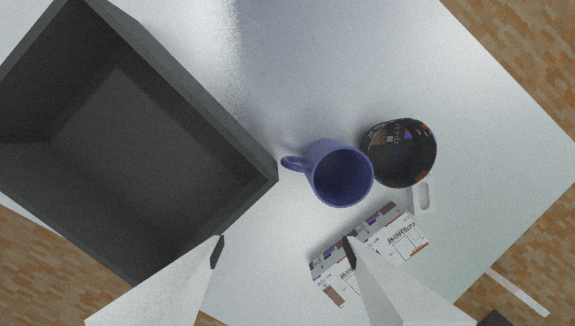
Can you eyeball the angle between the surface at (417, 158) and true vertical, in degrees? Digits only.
8

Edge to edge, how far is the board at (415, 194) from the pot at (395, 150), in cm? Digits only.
1.0

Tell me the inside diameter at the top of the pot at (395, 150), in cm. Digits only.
9.8

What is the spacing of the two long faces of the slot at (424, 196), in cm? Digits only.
1.8

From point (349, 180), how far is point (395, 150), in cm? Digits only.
9.7

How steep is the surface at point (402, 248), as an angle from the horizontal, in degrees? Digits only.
0

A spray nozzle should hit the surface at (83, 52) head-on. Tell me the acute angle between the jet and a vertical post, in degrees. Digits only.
90

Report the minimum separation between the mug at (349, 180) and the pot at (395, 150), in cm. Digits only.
1.1

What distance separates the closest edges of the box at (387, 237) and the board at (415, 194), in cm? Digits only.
1.2

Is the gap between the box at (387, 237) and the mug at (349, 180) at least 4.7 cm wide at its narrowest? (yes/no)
yes

